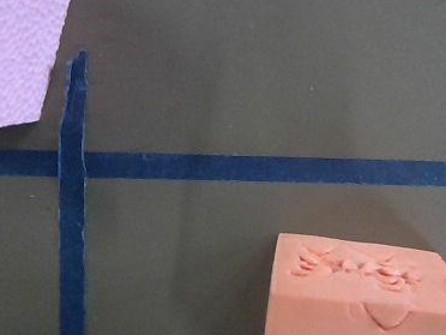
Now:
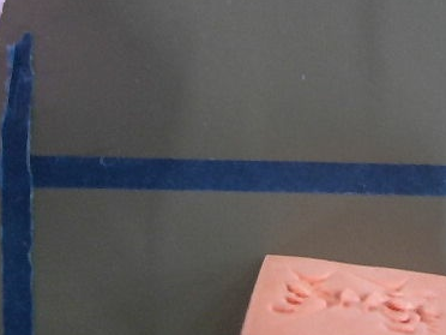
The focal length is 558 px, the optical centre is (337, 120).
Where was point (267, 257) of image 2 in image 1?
[281, 235]
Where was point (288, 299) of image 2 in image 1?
[302, 266]
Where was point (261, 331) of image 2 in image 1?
[285, 289]
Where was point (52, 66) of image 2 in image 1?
[103, 78]
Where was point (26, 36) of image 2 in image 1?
[82, 53]
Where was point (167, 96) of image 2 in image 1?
[198, 103]
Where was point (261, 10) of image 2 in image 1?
[277, 33]
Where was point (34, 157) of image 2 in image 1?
[87, 153]
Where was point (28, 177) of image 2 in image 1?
[82, 169]
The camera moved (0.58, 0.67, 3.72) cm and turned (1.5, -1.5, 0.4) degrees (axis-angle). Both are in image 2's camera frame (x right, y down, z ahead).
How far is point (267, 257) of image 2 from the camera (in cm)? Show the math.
In image 1: (281, 235)
Lens distortion: small
With the camera's turn undone = (281, 235) rotated by (-1.5, 1.5, -0.4) degrees = (296, 250)
Parallax in x = 296 - 267 = 29 px
Pixels from centre = 296 - 337 = -41 px
Depth = (focal length * move right - pixels from centre * move ahead) / parallax = (558 * 0.58 - (-41) * 3.72) / 29 = (323.64 - (-152.52)) / 29 = 476.16 / 29 = 16.4 cm
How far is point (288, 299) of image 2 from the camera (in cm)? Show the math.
In image 1: (302, 266)
Lens distortion: small
With the camera's turn undone = (302, 266) rotated by (-1.5, 1.5, -0.4) degrees = (318, 282)
Parallax in x = 318 - 288 = 30 px
Pixels from centre = 318 - 337 = -19 px
Depth = (focal length * move right - pixels from centre * move ahead) / parallax = (558 * 0.58 - (-19) * 3.72) / 30 = (323.64 - (-70.68)) / 30 = 394.32 / 30 = 13.1 cm
